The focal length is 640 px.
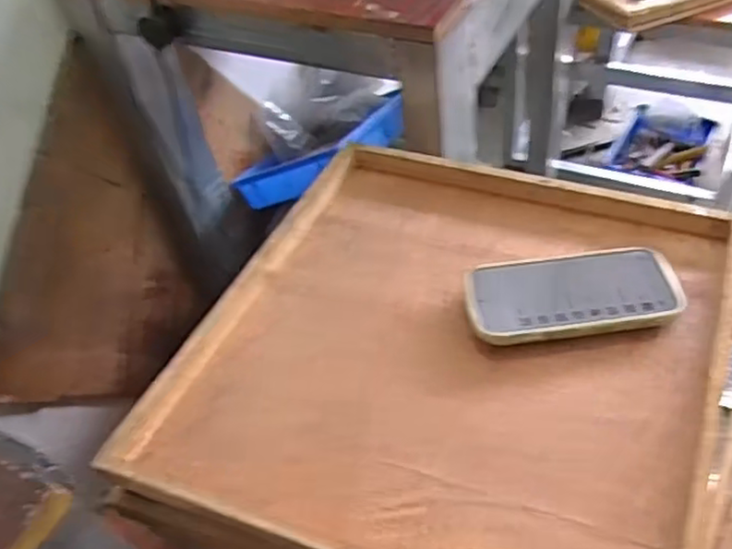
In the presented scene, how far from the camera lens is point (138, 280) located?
1.06m

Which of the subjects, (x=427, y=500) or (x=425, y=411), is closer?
(x=427, y=500)

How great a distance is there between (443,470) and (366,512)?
2.41 inches

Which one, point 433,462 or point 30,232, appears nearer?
point 433,462

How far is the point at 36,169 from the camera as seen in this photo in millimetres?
897

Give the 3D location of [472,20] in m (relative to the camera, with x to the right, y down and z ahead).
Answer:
(0.119, -0.271, 0.715)

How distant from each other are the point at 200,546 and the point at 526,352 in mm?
284

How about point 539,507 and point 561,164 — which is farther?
point 561,164

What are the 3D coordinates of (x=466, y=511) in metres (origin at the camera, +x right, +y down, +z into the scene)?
(0.068, 0.159, 0.406)

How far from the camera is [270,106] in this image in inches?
47.75

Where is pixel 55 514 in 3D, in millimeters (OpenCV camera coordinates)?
(-157, 124, 338)

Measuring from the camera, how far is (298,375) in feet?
1.66

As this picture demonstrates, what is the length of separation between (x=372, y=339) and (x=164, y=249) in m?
0.66

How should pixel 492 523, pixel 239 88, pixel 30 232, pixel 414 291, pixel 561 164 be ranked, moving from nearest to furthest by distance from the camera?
pixel 492 523, pixel 414 291, pixel 30 232, pixel 239 88, pixel 561 164

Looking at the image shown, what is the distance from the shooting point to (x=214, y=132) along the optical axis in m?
1.16

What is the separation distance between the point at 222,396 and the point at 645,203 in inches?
15.93

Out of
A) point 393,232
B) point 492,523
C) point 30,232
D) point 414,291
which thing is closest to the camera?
point 492,523

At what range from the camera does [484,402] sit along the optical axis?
467 mm

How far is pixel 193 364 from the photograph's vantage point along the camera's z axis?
0.52 metres

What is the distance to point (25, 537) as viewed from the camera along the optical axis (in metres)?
0.33

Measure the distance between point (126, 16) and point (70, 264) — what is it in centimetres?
33.5

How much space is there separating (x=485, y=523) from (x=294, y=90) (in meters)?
1.06

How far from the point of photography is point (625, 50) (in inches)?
69.61
